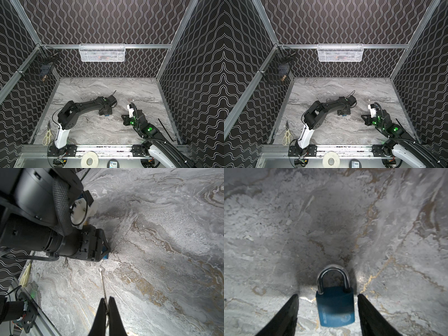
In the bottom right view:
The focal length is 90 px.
How far are the tips of the gripper jaws from the blue padlock located at (335, 307)? Use centimetres. A rough figure will do. Format: JSON

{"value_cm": 1}

